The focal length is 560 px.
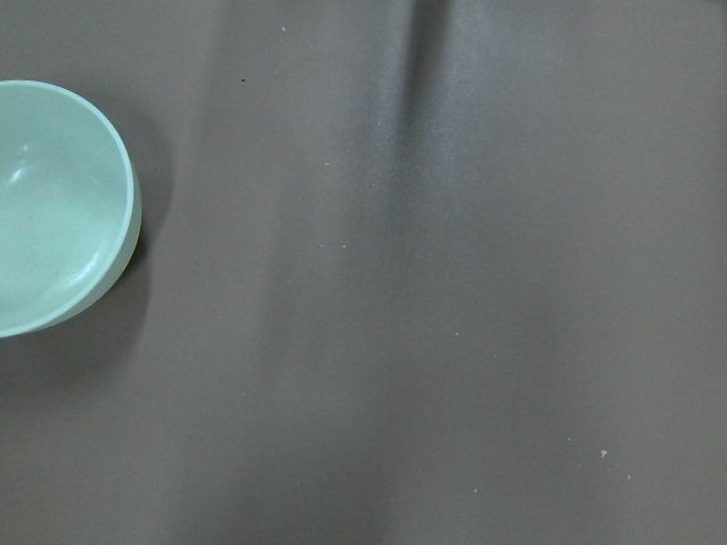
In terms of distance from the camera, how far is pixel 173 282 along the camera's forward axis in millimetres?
329

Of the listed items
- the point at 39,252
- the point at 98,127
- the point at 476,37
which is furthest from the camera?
the point at 476,37

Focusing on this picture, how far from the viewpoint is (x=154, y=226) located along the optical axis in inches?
13.23

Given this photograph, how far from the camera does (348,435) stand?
12.20 inches

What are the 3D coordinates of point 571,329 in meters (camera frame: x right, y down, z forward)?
(0.118, 0.033, 0.319)

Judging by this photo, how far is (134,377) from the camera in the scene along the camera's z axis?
318 mm

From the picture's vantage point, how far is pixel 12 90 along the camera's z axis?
29.7 cm

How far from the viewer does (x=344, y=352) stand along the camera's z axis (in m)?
0.319

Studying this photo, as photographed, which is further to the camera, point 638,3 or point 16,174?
point 638,3

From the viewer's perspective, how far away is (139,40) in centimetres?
36.1

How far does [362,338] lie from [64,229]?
0.186 m

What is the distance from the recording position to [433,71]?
1.157 ft

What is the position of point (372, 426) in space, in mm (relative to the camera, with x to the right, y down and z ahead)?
(5, 85, 311)

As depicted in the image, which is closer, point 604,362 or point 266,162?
point 604,362

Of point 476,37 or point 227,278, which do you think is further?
point 476,37

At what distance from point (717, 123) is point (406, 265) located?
21.0 cm

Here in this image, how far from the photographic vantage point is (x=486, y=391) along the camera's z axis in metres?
0.313

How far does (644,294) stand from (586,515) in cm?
12.6

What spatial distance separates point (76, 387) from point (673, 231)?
355 mm

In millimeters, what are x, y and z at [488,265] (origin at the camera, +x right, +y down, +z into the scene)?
(73, -4, 327)

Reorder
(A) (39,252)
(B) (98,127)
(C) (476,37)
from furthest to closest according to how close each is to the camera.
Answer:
(C) (476,37)
(A) (39,252)
(B) (98,127)

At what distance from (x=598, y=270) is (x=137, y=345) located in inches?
10.55

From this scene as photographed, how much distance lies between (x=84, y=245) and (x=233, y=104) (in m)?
0.123
